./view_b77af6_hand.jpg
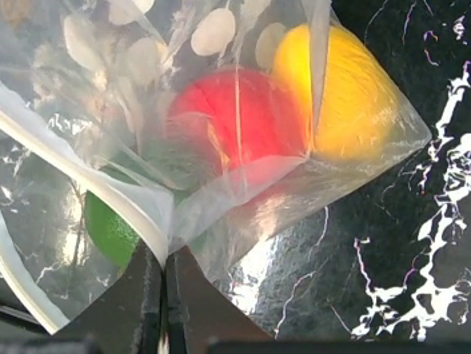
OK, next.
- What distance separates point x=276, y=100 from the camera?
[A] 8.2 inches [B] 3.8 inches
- A
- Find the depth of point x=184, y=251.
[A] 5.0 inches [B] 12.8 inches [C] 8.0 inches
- A
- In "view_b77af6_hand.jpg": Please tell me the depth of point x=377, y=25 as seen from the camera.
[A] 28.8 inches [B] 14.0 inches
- B
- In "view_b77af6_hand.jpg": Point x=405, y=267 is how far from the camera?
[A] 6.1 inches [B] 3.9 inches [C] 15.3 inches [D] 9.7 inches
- C
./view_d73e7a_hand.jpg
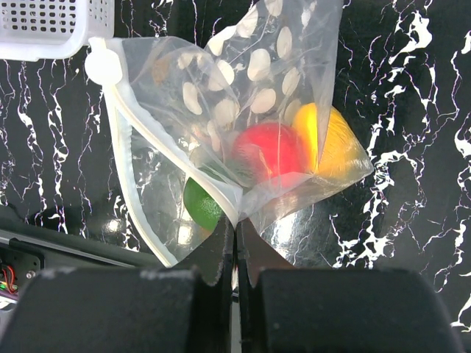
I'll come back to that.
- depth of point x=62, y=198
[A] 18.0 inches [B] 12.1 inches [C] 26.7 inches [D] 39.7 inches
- A
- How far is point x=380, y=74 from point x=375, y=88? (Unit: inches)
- 0.6 inches
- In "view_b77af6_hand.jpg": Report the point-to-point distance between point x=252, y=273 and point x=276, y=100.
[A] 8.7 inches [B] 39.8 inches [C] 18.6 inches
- A
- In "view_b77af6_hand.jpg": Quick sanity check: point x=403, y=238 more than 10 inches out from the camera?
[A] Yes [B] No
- A
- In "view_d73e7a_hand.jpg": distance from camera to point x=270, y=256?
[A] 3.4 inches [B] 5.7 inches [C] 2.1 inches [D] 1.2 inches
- A
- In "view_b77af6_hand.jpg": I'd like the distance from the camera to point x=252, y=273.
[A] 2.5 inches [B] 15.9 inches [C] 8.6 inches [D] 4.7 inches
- B
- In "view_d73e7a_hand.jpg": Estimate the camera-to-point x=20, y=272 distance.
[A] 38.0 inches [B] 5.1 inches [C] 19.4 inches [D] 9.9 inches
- C
